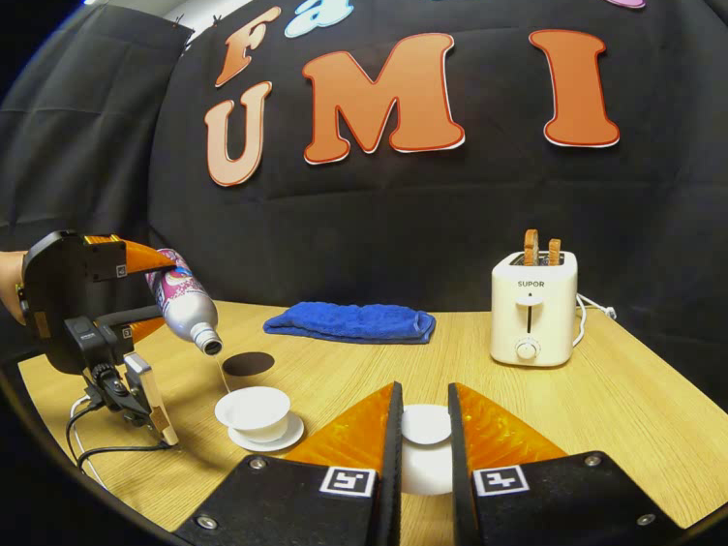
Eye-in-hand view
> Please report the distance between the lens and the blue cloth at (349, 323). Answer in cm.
About 61.8 cm from the camera.
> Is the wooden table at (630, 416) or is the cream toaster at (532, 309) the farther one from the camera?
Looks like the cream toaster.
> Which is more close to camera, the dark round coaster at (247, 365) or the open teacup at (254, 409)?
Going with the open teacup.
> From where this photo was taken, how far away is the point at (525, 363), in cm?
Looks like 37.4 cm.
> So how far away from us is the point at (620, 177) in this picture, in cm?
About 38.3 cm from the camera.
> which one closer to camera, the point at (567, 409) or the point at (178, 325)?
It looks like the point at (567, 409) is nearer.
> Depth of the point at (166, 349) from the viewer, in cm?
It's roughly 56.0 cm from the lens.
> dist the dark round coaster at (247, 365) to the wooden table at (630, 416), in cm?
roughly 56.5 cm
